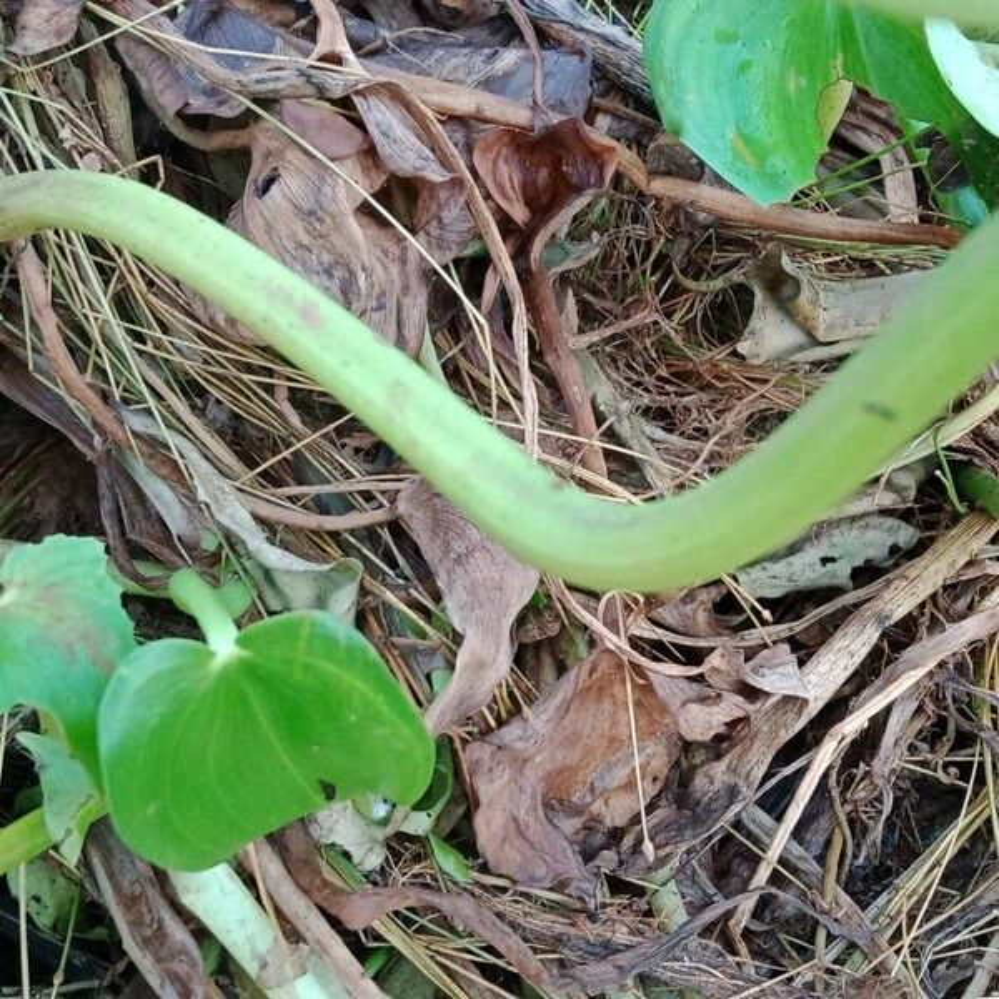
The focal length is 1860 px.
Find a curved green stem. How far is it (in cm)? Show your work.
Position in the image: (203, 610)
Opposite edges: (177, 571), (232, 648)
Apparent size = sqrt((232 - 177)**2 + (648 - 571)**2) = 95 px
Physical size ~ 2.2 cm
Depth = focal length * physical size / apparent size = 1860 * 2.2 / 95 = 43.1 cm
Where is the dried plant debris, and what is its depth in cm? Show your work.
Position in the image: (586, 766)
Opposite edges: (483, 853), (696, 683)
Apparent size = sqrt((696 - 483)**2 + (853 - 683)**2) = 273 px
Physical size ~ 7.4 cm
Depth = focal length * physical size / apparent size = 1860 * 7.4 / 273 = 50.4 cm
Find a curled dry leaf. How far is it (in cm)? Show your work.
Position in the image: (540, 212)
Opposite edges: (540, 132), (596, 475)
Apparent size = sqrt((596 - 540)**2 + (475 - 132)**2) = 348 px
Physical size ~ 9.3 cm
Depth = focal length * physical size / apparent size = 1860 * 9.3 / 348 = 49.7 cm
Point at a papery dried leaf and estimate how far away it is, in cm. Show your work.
Position in the image: (405, 899)
Opposite edges: (282, 853), (558, 989)
Apparent size = sqrt((558 - 282)**2 + (989 - 853)**2) = 308 px
Physical size ~ 7.9 cm
Depth = focal length * physical size / apparent size = 1860 * 7.9 / 308 = 47.7 cm
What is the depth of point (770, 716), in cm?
51.9
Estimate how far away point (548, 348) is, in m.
0.512
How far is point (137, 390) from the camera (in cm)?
48.6
